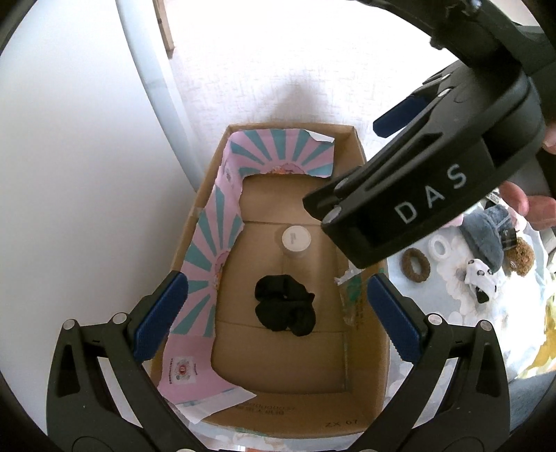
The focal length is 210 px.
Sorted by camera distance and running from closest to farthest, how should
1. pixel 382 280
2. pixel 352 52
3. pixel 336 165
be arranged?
1. pixel 382 280
2. pixel 352 52
3. pixel 336 165

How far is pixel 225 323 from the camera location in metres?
0.24

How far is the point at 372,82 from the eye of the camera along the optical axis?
0.628 ft

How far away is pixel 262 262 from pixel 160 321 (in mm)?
197

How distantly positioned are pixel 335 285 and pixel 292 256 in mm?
66

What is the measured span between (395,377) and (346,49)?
1.253 ft

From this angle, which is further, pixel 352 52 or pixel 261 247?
pixel 261 247

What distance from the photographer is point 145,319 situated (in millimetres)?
69

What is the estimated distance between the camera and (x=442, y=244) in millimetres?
266

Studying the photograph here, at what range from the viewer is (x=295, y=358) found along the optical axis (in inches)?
8.24

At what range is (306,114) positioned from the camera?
0.24 metres

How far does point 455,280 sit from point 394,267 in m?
0.12

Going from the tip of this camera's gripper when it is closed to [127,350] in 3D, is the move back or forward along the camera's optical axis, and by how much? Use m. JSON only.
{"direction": "back", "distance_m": 0.080}

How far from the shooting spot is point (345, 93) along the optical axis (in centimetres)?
21.1

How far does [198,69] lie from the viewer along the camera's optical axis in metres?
0.18

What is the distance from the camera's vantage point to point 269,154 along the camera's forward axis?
0.935 feet

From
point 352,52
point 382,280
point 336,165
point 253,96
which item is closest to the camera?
point 382,280

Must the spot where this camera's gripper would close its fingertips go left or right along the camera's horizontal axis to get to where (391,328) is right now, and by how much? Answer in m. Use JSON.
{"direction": "right", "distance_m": 0.053}

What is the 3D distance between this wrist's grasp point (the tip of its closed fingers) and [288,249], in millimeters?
136

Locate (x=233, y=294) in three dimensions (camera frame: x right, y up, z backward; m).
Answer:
(-0.053, -0.086, -0.253)

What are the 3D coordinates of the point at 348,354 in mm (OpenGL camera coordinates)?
(81, -145, -200)

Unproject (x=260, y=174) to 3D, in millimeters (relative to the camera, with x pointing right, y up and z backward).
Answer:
(-26, 83, -340)

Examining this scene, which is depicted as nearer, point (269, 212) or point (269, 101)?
point (269, 101)

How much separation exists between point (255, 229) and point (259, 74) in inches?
7.94

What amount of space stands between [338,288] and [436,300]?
15.4 cm

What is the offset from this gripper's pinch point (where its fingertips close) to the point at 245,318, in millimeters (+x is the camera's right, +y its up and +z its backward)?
(-37, -77, -107)

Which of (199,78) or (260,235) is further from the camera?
(260,235)
